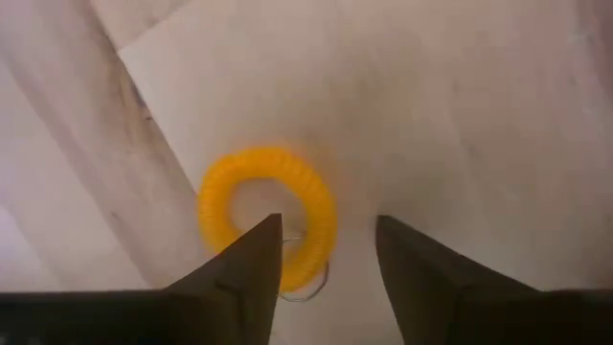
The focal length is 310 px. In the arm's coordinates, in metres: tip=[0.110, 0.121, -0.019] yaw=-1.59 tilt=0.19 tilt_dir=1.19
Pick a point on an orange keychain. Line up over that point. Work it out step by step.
Orange keychain: pixel (320, 213)
Going straight down, the gripper lands at: (334, 227)
Error right in the picture ≈ -0.004 m
Error up in the picture ≈ 0.006 m
Picture right, in the arm's axes = (cos(yaw), sin(yaw)) = (cos(-1.59), sin(-1.59)) = (-0.019, -1.000)
Picture up, in the arm's axes = (-sin(yaw), cos(yaw)) = (1.000, -0.019)
Move = error right × picture right + error up × picture up = -0.004 × (-0.019, -1.000) + 0.006 × (1.000, -0.019) = (0.006, 0.004) m
New position = tip + move = (0.110, 0.121) + (0.006, 0.004) = (0.116, 0.125) m
Length of the move = √(0.006² + 0.004²) = 0.007 m
Lined up to begin with (within 0.02 m)? 0.007 < 0.02, so yes
